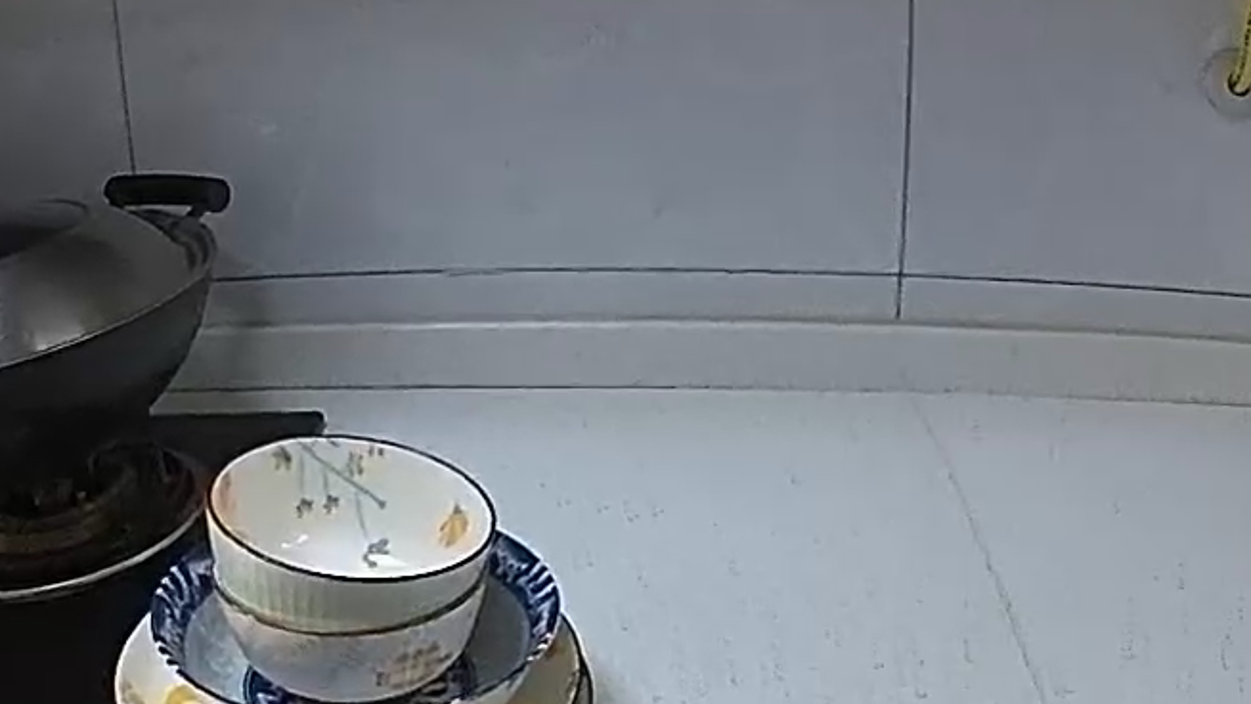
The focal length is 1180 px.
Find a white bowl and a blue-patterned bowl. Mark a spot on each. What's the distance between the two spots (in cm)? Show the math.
White bowl: pixel (381, 666), depth ≈ 43.1 cm
Blue-patterned bowl: pixel (190, 622), depth ≈ 45.5 cm
Gap in the image plane ≈ 8.3 cm
Depth gap = 45.5 − 43.1 = 2.4 cm
Straight-line distance = √(gap in the image plane² + depth gap²) = √(8.3² + 2.4²) = 8.6 cm
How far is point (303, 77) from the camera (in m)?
0.793
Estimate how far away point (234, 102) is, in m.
0.805
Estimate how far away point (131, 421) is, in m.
0.648
